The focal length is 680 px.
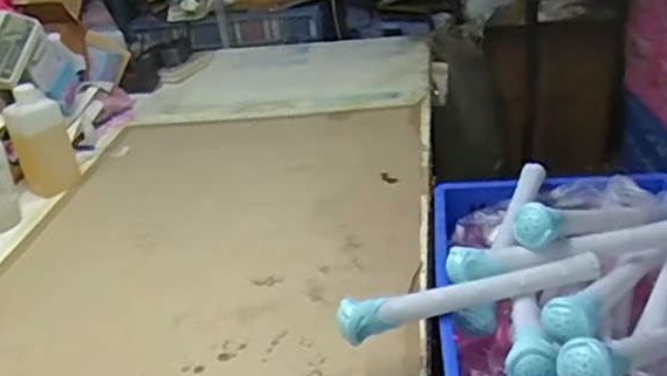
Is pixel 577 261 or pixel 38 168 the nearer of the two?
pixel 577 261

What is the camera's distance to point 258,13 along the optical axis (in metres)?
1.963

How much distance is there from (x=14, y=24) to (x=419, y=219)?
3.158 ft

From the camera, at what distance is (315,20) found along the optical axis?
1.973m

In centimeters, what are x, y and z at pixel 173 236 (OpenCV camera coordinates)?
(-26.7, 8.0, 114.7)

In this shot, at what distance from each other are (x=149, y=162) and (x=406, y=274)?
2.171ft

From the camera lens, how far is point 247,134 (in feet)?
4.901

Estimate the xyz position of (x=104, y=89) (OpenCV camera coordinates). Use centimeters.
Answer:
(-54.8, -23.5, 164.1)

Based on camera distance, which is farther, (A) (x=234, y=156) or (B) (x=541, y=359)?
(A) (x=234, y=156)

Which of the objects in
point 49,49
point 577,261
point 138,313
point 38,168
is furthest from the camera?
point 49,49

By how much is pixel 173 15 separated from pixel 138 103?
15.05 inches

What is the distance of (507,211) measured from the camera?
3.286 feet

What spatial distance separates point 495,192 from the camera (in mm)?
1032

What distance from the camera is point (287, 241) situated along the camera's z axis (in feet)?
3.737

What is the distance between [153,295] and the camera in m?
1.033

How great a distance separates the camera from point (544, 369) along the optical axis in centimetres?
67.4

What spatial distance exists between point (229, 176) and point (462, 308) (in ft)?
2.157

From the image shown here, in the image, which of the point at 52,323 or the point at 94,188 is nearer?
the point at 52,323

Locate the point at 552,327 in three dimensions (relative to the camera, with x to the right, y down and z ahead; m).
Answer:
(0.233, 0.148, 0.722)

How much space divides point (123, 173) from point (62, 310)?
1.348 feet

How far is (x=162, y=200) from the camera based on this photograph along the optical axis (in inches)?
50.26

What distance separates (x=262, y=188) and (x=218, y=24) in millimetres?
814

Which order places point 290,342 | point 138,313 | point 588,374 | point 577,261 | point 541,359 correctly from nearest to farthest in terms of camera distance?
point 588,374 → point 541,359 → point 577,261 → point 290,342 → point 138,313
